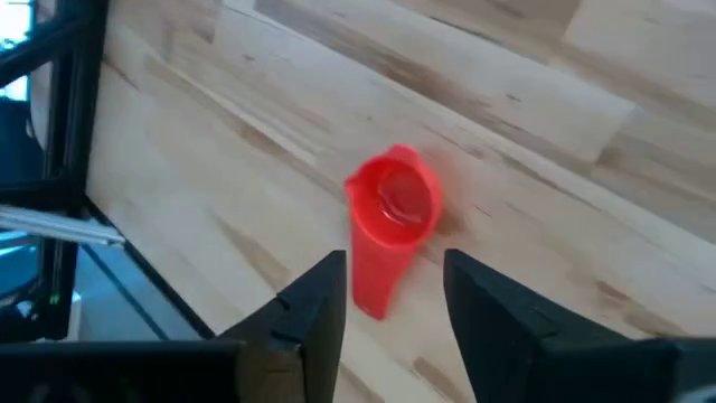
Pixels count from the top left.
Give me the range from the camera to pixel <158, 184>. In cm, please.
40.9 cm from the camera.
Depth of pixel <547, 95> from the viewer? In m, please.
That's 0.204 m.
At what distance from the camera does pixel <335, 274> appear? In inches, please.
3.3 in.
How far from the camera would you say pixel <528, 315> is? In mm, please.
About 66 mm from the camera.
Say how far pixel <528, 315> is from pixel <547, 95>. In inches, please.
The distance is about 6.9 in.
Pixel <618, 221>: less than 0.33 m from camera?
yes
